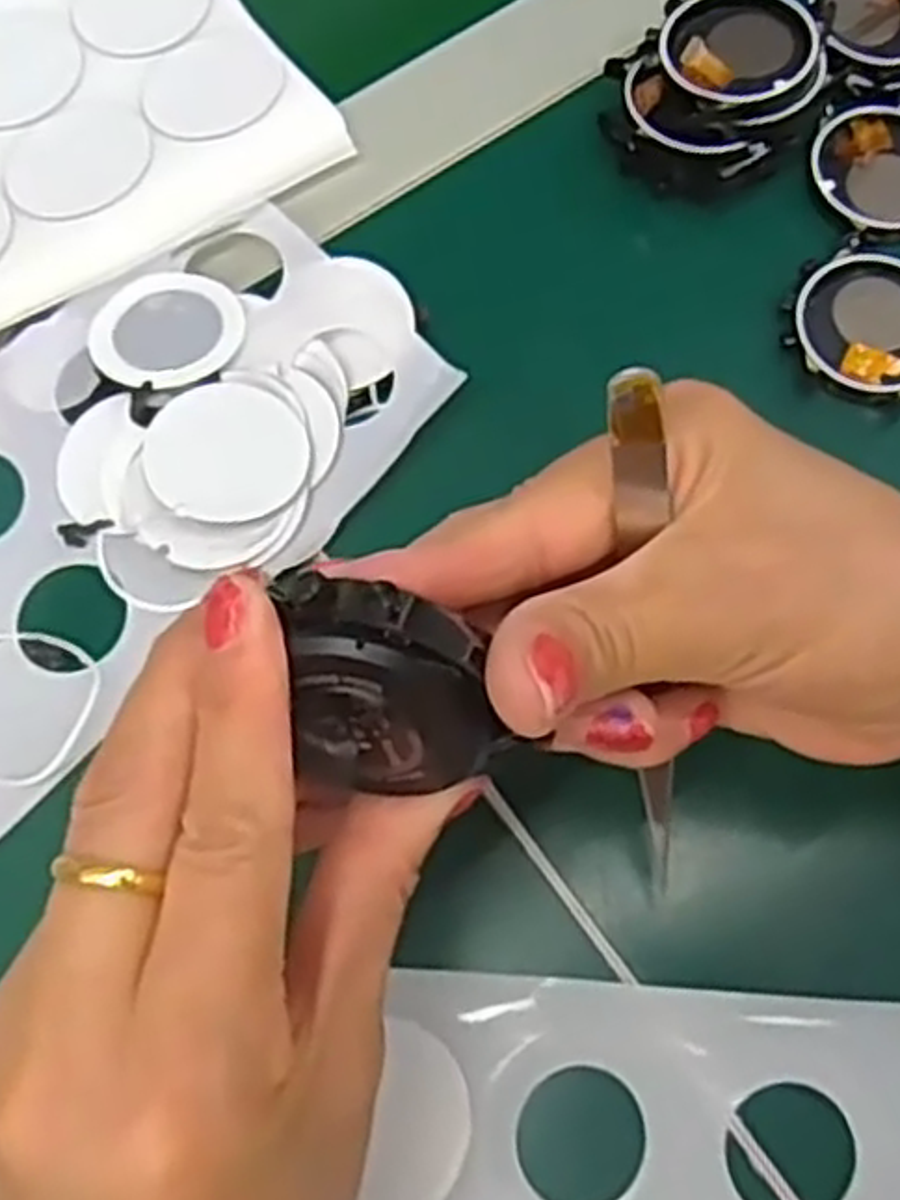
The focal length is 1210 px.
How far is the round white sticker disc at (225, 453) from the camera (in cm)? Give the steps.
Edge pixels: (140, 456), (311, 456)
True size ≈ 4.5 cm
Apparent size = 311 - 140 = 171 px
Distance = focal length · true size / apparent size = 1210 · 4.5 / 171 = 31.8 cm
